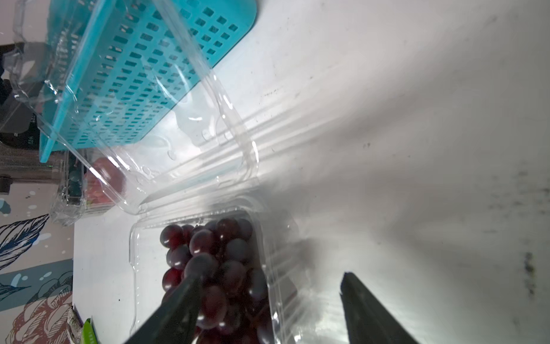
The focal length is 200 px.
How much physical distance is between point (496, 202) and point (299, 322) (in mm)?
132

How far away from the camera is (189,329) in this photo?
0.223 ft

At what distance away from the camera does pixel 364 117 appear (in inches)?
4.91

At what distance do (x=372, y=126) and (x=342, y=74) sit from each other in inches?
1.57

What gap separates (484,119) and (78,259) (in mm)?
798

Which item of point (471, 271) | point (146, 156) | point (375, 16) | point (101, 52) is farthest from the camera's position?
point (146, 156)

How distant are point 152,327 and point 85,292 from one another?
0.625 meters

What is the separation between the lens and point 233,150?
0.193 metres

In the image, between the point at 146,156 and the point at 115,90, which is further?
the point at 146,156

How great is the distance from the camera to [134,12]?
0.128 metres

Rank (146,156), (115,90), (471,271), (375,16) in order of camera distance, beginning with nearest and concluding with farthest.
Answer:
1. (471,271)
2. (375,16)
3. (115,90)
4. (146,156)

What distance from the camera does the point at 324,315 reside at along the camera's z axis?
0.135m

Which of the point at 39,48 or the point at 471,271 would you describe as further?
the point at 39,48

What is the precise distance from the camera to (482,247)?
0.094 meters

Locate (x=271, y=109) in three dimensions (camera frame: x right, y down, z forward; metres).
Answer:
(-0.003, -0.049, 0.168)

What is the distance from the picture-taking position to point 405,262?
0.363 ft

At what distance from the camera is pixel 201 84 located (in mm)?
229

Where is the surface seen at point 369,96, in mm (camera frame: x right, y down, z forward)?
(58, -44, 124)

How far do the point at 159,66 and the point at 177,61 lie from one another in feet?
0.055

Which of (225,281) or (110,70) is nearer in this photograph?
(225,281)

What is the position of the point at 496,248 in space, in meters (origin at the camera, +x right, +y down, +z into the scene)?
(0.099, 0.032, 0.091)

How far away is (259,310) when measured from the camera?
127 mm

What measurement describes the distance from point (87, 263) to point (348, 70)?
65.8 cm
